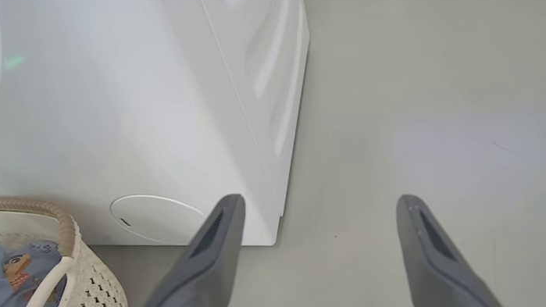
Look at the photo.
how far between the surface at (121, 151) and the surface at (370, 258)
26 centimeters
At what distance from the camera does the surface at (370, 258) appear?
40 centimeters
the depth at the surface at (121, 151)?
31 centimeters
How far away does the surface at (319, 159) sit from the point where this was shot?
50 centimeters
Nearer to camera: the surface at (408, 32), or the surface at (81, 81)?
the surface at (81, 81)
What's the depth of the surface at (62, 31) in this frame?
22 centimeters
Can you tell how far the surface at (204, 22) is from the camera?
25 centimeters
Now find how far the surface at (319, 159) is from the surface at (204, 22).
28 centimeters
